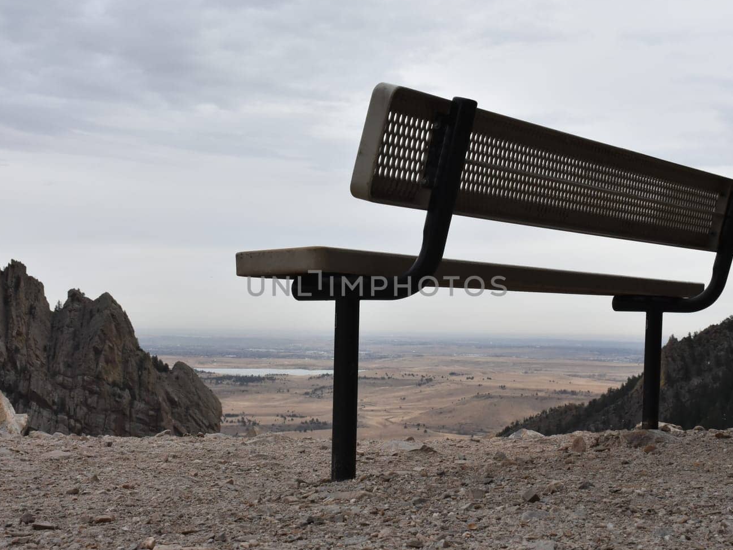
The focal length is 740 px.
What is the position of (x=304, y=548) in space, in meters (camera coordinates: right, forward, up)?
(-0.20, 2.42, -0.90)

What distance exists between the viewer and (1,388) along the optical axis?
26.2m

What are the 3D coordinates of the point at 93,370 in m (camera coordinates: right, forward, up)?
(-10.05, 27.24, -3.53)

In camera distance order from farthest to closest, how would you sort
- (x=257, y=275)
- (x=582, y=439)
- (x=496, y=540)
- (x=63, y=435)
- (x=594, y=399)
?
(x=594, y=399) > (x=63, y=435) > (x=582, y=439) > (x=257, y=275) > (x=496, y=540)

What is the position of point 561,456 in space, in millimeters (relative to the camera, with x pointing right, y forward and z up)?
(1048, 3936, -974)

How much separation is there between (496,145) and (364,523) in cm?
175

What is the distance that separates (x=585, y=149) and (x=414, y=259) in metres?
1.13

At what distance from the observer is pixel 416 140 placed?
305 centimetres

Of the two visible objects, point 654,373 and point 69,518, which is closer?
point 69,518

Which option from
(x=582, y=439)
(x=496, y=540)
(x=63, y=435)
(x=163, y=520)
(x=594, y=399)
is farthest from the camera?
(x=594, y=399)

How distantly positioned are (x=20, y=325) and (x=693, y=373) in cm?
2493

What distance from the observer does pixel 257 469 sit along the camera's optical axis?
158 inches

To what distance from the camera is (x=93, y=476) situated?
3.69 meters

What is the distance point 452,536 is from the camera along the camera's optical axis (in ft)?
8.11

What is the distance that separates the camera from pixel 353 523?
8.81 feet

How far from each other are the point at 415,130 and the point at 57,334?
93.1 ft

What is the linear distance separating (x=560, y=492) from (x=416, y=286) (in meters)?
1.03

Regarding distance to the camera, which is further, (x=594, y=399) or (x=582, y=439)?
(x=594, y=399)

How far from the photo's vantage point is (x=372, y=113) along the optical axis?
9.35 feet

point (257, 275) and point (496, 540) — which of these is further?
point (257, 275)

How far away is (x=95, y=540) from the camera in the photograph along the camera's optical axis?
2602 millimetres

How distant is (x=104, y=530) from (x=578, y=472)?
210 cm

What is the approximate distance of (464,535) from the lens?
247 cm
